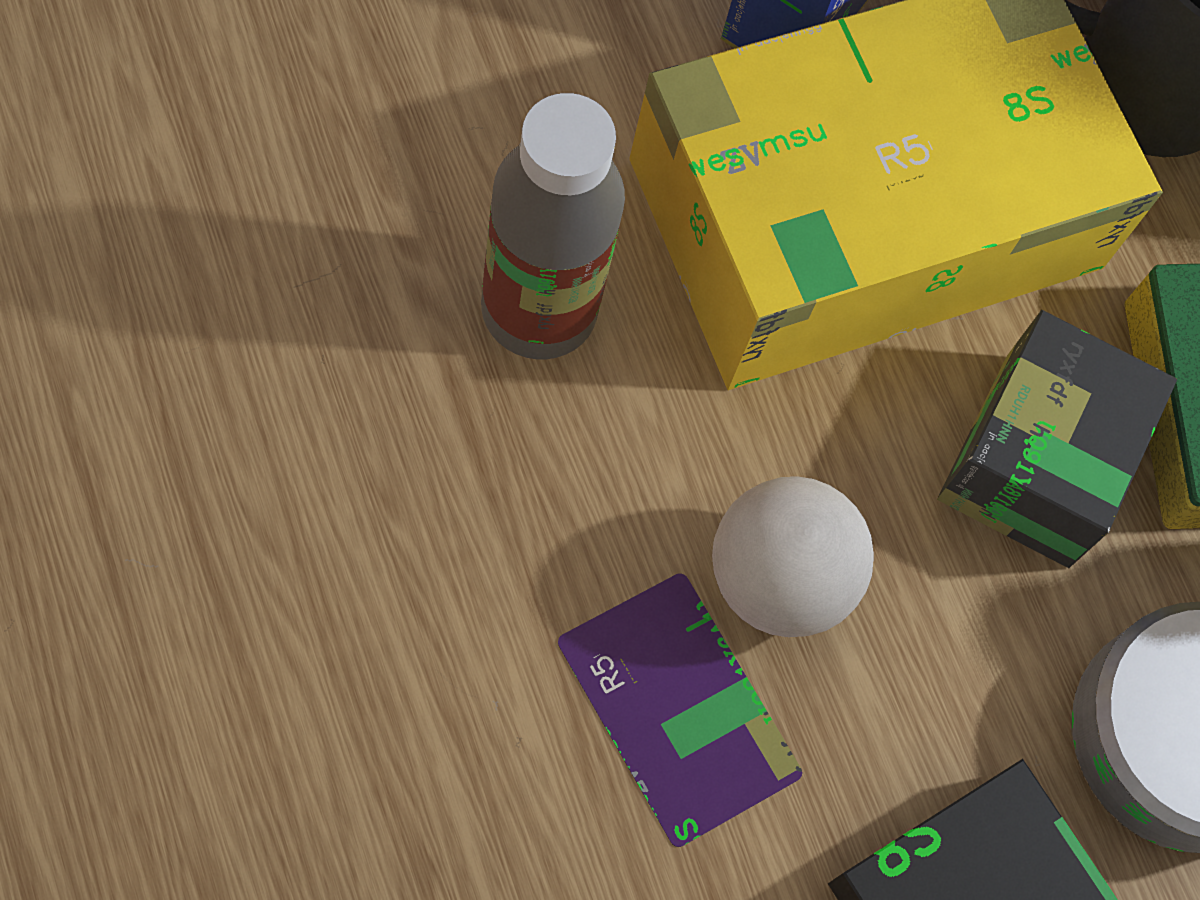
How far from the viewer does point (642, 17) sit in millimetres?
809

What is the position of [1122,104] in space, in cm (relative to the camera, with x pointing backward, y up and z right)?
(-79.1, 13.7, 20.7)

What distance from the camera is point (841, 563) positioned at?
68.1 cm

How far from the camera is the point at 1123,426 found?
0.717 meters

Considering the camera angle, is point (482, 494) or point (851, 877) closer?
point (851, 877)

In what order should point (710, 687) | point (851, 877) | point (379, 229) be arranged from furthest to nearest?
point (379, 229)
point (710, 687)
point (851, 877)

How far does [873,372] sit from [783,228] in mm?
85

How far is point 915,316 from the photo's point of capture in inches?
29.78

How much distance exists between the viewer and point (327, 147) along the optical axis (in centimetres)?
77.5

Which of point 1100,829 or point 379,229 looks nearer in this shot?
point 1100,829

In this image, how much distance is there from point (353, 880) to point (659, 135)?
289 mm

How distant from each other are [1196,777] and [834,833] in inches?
4.94

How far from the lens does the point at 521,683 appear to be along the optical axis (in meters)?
0.709

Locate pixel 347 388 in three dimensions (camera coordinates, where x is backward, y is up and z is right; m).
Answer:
(-0.741, 0.023, -0.094)

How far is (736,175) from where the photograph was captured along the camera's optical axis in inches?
28.05

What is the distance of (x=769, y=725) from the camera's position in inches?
28.03

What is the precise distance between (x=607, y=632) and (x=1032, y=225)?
0.212 meters
